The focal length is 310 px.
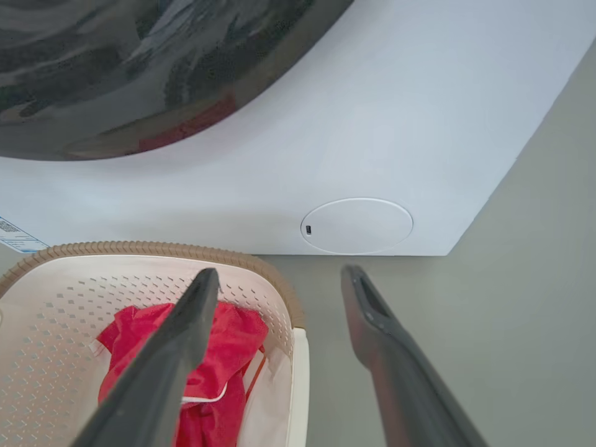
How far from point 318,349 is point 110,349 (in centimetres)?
23.3

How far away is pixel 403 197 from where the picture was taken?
0.960 ft

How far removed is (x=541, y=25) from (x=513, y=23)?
0.045ft

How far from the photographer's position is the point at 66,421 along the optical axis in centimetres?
27.0

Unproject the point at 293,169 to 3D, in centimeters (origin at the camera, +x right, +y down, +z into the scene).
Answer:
(-0.5, -4.7, 26.7)

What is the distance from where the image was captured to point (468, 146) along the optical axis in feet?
0.767

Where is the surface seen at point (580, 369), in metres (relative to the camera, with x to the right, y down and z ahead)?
(0.279, 0.144, 0.299)

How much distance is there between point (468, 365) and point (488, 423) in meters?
0.054

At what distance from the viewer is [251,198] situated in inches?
11.73

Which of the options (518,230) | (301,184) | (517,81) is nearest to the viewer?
(517,81)

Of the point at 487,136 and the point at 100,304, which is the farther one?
the point at 100,304

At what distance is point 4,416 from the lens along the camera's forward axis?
0.732 ft

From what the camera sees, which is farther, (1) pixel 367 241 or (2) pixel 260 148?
(1) pixel 367 241

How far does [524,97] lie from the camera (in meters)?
0.197

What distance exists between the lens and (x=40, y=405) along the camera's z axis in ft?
0.827

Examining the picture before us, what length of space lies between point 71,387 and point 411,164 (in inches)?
15.37

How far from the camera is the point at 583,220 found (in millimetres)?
386

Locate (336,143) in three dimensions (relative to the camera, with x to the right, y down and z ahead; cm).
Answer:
(2.9, -6.1, 24.2)

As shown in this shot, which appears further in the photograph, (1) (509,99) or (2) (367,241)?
(2) (367,241)

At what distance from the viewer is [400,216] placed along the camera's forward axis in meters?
0.318

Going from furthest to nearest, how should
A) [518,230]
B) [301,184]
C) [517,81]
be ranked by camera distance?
[518,230], [301,184], [517,81]

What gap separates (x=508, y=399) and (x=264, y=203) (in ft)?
1.010

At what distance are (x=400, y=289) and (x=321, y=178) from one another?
183 millimetres
